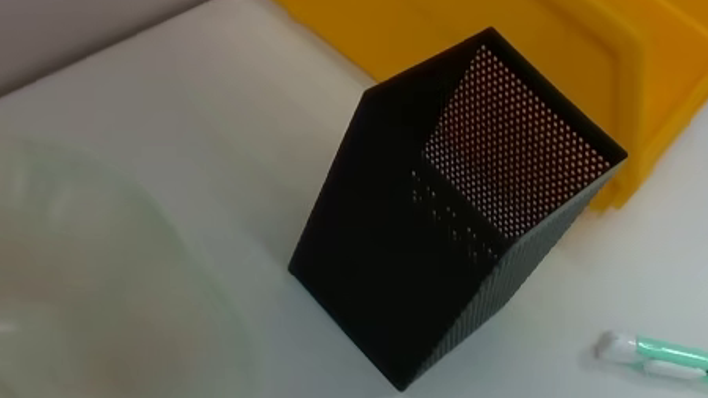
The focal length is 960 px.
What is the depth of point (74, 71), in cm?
42.9
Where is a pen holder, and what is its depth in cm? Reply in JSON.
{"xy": [468, 164], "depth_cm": 39.8}
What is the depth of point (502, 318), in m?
0.422
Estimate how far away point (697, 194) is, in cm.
50.9
